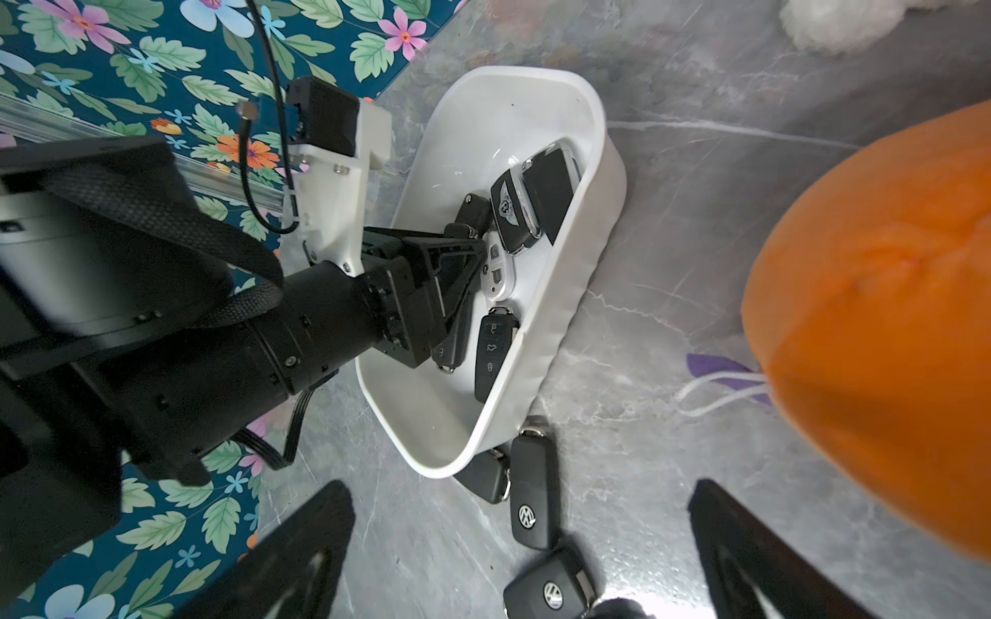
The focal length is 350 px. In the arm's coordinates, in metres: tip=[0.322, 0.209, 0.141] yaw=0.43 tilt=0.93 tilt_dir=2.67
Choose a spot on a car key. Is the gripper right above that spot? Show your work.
Car key: pixel (534, 497)
Spot straight below the gripper: (661, 442)
Error right in the picture ≈ -0.076 m
Error up in the picture ≈ -0.037 m
Picture right, in the arm's axes = (cos(yaw), sin(yaw)) = (cos(0.43), sin(0.43)) = (0.909, 0.417)
Picture up, in the arm's axes = (-sin(yaw), cos(yaw)) = (-0.417, 0.909)
Move = error right × picture right + error up × picture up = -0.076 × (0.909, 0.417) + (-0.037) × (-0.417, 0.909) = (-0.054, -0.065) m
New position = tip + move = (0.322, 0.209) + (-0.054, -0.065) = (0.268, 0.144) m
Distance to move = √((-0.054)² + (-0.065)²) = 0.085 m
Lined up (within 0.02 m)? 0.085 ≥ 0.02, so no
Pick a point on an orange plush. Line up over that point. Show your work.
Orange plush: pixel (868, 295)
Spot straight below the gripper: (661, 442)
Error right in the picture ≈ 0.081 m
Error up in the picture ≈ 0.050 m
Picture right, in the arm's axes = (cos(yaw), sin(yaw)) = (cos(0.43), sin(0.43)) = (0.909, 0.417)
Picture up, in the arm's axes = (-sin(yaw), cos(yaw)) = (-0.417, 0.909)
Move = error right × picture right + error up × picture up = 0.081 × (0.909, 0.417) + 0.050 × (-0.417, 0.909) = (0.053, 0.079) m
New position = tip + move = (0.322, 0.209) + (0.053, 0.079) = (0.375, 0.288) m
Distance to move = √(0.053² + 0.079²) = 0.095 m
Lined up already (within 0.02 m)? 0.095 ≥ 0.02, so no
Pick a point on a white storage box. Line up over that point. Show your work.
White storage box: pixel (507, 110)
Spot straight below the gripper: (661, 442)
Error right in the picture ≈ -0.081 m
Error up in the picture ≈ 0.219 m
Picture right, in the arm's axes = (cos(yaw), sin(yaw)) = (cos(0.43), sin(0.43)) = (0.909, 0.417)
Picture up, in the arm's axes = (-sin(yaw), cos(yaw)) = (-0.417, 0.909)
Move = error right × picture right + error up × picture up = -0.081 × (0.909, 0.417) + 0.219 × (-0.417, 0.909) = (-0.165, 0.165) m
New position = tip + move = (0.322, 0.209) + (-0.165, 0.165) = (0.157, 0.374) m
Distance to move = √((-0.165)² + 0.165²) = 0.233 m
Lined up already (within 0.02 m)? 0.233 ≥ 0.02, so no
